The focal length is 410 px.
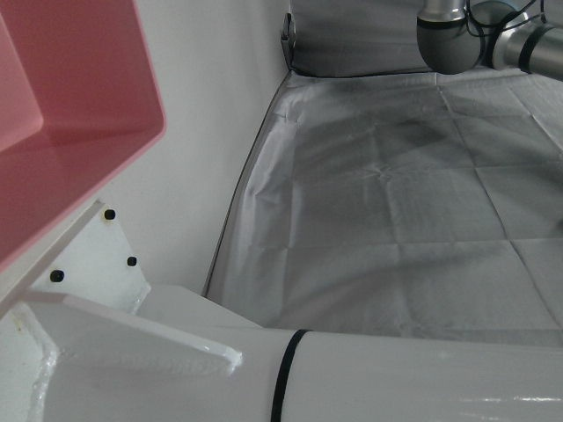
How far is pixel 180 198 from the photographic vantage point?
1.802 ft

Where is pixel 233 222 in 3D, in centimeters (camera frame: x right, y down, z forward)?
(-8.6, 2.2, 71.2)

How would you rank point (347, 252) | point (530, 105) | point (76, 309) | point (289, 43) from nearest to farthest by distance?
point (76, 309) → point (347, 252) → point (530, 105) → point (289, 43)

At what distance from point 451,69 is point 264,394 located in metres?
0.784

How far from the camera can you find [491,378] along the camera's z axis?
0.266 meters

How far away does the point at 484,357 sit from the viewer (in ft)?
0.914

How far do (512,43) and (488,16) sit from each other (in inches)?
3.08

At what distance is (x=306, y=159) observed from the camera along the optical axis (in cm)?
87.9

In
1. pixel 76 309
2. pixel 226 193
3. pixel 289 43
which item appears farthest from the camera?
pixel 289 43

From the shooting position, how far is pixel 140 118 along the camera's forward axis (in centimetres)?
30.2

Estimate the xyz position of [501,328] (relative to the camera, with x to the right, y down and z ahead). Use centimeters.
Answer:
(29.1, 15.7, 53.8)

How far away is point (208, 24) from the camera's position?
643 millimetres

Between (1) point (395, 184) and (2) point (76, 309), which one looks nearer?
(2) point (76, 309)

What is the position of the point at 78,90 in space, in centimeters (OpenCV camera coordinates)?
(-15.0, -8.9, 29.9)

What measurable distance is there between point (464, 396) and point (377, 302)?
32.9 cm

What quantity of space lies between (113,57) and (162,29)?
0.251m

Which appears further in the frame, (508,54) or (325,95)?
(325,95)

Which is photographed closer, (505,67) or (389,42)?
(505,67)

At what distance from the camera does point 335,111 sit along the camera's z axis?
3.441ft

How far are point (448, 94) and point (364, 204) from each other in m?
0.537

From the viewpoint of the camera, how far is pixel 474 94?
3.511ft

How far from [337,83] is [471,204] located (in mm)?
593

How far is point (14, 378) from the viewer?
0.273 metres
